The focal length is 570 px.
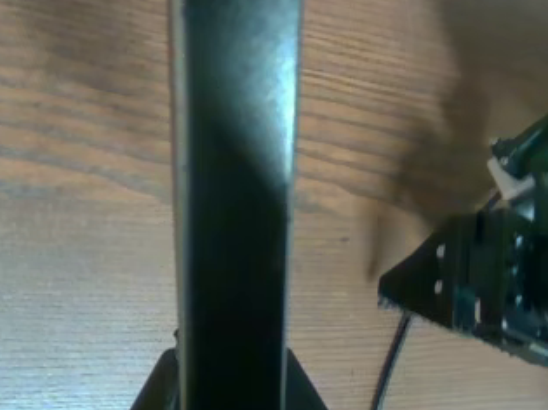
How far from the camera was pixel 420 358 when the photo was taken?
411mm

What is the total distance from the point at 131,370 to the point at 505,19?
37.4 centimetres

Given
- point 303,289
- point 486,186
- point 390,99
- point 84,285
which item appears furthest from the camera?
point 486,186

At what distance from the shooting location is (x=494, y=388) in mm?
442

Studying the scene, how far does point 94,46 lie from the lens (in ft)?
1.01

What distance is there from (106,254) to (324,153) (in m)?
0.15

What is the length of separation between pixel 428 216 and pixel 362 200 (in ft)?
0.19

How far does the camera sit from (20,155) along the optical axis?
294 millimetres

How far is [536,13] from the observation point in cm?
45.6

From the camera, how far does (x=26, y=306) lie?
0.30 m

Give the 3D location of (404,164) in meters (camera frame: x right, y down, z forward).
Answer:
(0.091, -0.029, 0.402)

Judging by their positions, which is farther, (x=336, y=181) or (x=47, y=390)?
(x=336, y=181)

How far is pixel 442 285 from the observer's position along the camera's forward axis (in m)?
0.32

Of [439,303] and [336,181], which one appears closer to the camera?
[439,303]

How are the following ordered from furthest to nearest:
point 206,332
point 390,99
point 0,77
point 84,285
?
1. point 390,99
2. point 84,285
3. point 0,77
4. point 206,332

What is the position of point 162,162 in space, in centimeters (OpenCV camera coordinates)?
(-6.5, -2.5, 32.7)

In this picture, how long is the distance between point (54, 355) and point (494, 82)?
0.36 meters

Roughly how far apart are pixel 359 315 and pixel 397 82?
0.536ft

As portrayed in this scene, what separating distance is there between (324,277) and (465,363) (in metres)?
0.14

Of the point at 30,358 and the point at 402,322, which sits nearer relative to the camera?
the point at 30,358

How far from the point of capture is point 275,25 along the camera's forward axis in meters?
0.05

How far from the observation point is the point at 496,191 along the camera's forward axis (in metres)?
0.43

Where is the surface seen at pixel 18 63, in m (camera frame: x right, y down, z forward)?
(-0.137, -0.076, 0.292)
